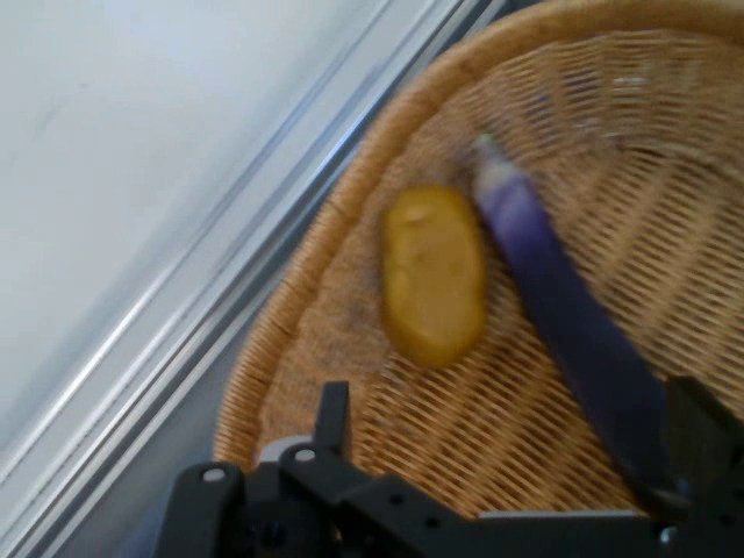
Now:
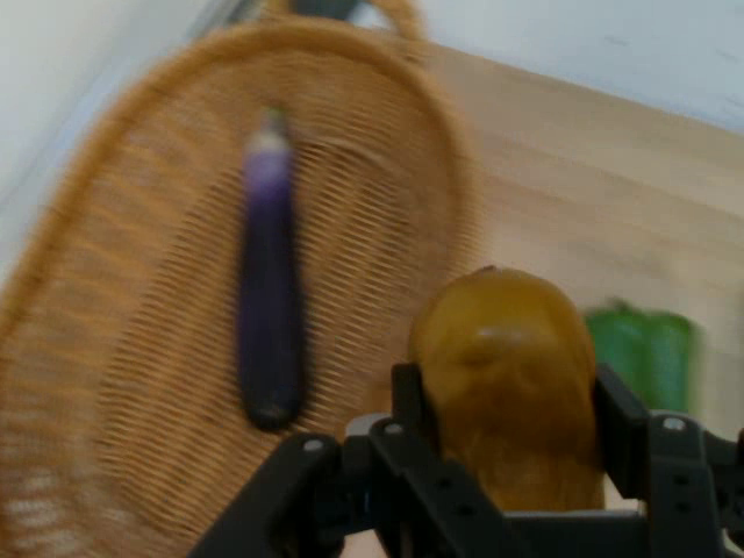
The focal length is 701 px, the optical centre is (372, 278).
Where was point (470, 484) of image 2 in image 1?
on the gripper
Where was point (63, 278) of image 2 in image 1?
[339, 286]
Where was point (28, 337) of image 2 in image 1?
[294, 352]
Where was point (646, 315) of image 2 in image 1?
out of view
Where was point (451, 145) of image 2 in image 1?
out of view
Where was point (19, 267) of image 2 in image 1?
[297, 270]
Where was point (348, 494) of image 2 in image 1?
moved
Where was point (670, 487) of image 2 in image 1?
on the gripper
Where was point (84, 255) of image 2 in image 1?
[364, 261]
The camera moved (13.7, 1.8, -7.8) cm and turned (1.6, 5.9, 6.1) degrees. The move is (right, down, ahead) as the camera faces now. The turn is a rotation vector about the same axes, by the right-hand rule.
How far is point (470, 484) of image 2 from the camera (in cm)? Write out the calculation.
Match in image 1: it moves with the camera, so can't triangulate
Estimated depth ≈ 11.0 cm
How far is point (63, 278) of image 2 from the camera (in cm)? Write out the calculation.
Match in image 1: (339, 286)
Lens distortion: small
Corrected for the turn = (339, 286) rotated by (-1.6, -5.9, -6.1) degrees = (268, 313)
Parallax in x = 268 - 63 = 205 px
Pixels from centre = 268 - 372 = -104 px
Depth = (focal length × move right - pixels from centre × move ahead) / parallax = (701 × 13.7 - (-104) × (-7.8)) / 205 = (9603.7 - 811.2) / 205 = 8792.5 / 205 = 42.9 cm
